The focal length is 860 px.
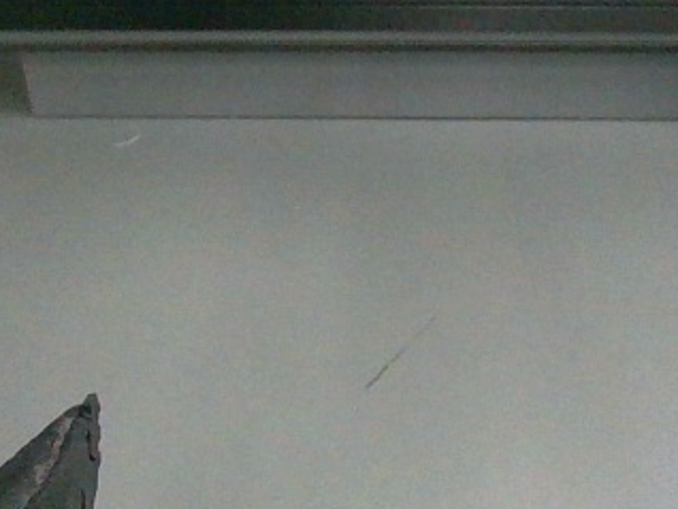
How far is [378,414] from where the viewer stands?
0.953 meters

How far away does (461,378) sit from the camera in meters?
1.004

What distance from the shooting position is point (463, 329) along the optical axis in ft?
3.550

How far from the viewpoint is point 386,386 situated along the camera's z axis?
992 millimetres

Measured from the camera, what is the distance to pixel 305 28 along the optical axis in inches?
59.45

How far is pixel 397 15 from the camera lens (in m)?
1.485
